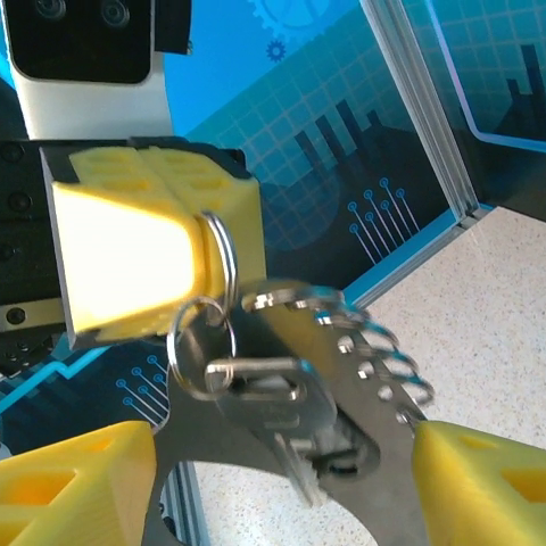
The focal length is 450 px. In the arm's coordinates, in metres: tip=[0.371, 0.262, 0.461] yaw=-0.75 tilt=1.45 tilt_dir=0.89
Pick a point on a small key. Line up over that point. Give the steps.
Small key: pixel (272, 393)
Spot straight below the gripper: (282, 443)
Offset right in the picture ≈ 0.004 m
Offset up in the picture ≈ 0.003 m
Picture right, in the arm's axes = (cos(yaw), sin(yaw)) = (cos(-0.75), sin(-0.75)) = (0.732, -0.682)
Picture up, in the arm's axes = (-sin(yaw), cos(yaw)) = (0.682, 0.732)
Move = offset right × picture right + offset up × picture up = 0.004 × (0.732, -0.682) + 0.003 × (0.682, 0.732) = (0.005, -0.001) m
Target = tip + move = (0.371, 0.262) + (0.005, -0.001) = (0.376, 0.261) m
Length of the move = √(0.005² + (-0.001)²) = 0.005 m
Already lined up (within 0.02 m)? 0.005 < 0.02, so yes
